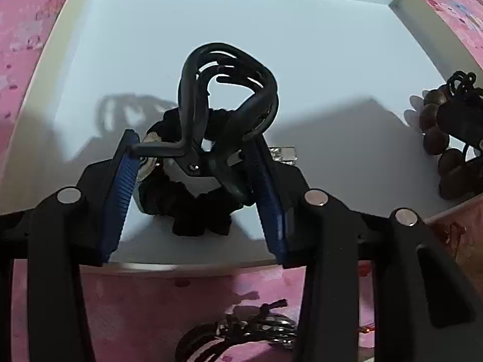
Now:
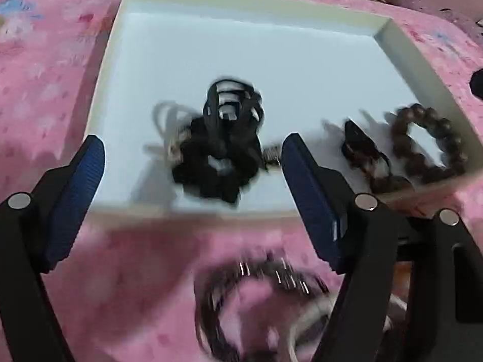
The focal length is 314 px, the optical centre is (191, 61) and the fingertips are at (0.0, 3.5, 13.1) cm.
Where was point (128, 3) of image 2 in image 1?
out of view
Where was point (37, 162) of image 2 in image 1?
out of view
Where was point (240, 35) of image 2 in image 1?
[233, 3]
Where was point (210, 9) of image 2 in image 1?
out of view
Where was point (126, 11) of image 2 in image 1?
out of view
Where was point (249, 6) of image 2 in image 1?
out of view
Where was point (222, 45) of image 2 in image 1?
[210, 16]
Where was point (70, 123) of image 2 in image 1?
[15, 121]
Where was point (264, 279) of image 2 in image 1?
[256, 335]
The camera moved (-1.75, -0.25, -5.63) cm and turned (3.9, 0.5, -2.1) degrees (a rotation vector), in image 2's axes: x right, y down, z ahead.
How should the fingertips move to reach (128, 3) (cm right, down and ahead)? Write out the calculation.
In image 1: out of view, so can't triangulate
Depth ≈ 31.7 cm
Right of the camera ≈ -6.5 cm
Down from the camera ≈ -6.0 cm
From the fingertips = (right, down, depth) − fingertips = (-6.5, -6.0, 31.7) − (0.0, 3.5, 13.1) = (-6.5, -9.5, 18.6) cm
If I closed now, would that point be between the fingertips? no
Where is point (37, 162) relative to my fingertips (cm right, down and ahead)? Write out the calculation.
In image 1: out of view, so can't triangulate
Depth ≈ 17.9 cm
Right of the camera ≈ -10.0 cm
Down from the camera ≈ 6.6 cm
From the fingertips = (right, down, depth) − fingertips = (-10.0, 6.6, 17.9) − (0.0, 3.5, 13.1) = (-10.0, 3.1, 4.8) cm
If I closed now, would that point be between the fingertips? no
